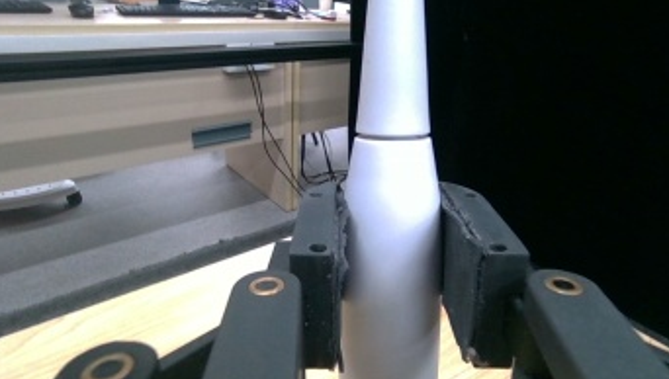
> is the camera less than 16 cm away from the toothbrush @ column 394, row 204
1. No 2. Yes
2
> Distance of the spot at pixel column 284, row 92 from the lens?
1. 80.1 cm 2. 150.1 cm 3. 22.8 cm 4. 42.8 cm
2
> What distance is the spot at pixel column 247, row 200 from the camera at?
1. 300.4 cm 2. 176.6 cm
2
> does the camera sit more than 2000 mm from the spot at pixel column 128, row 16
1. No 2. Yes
1
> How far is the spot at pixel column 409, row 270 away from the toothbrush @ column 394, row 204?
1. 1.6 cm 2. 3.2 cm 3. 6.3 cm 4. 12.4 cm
1
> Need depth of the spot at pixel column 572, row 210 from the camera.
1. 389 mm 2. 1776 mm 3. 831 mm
3
